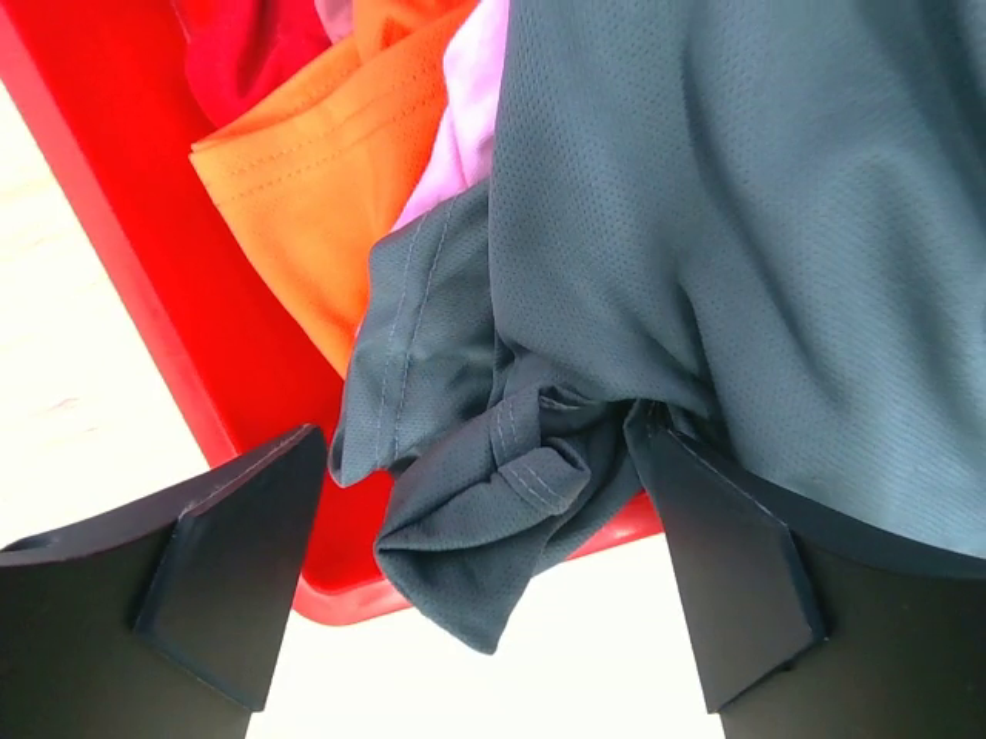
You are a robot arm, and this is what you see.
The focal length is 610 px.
[request] Splitting the image down the middle and listing items per half, on which half's list, right or left, does the red tray near (90, 70) appear?
[reply] left
[request] If this picture were projected onto a translucent screen, which side would the red tray near (90, 70) be on for someone watching from behind it: left or right?
[reply] right
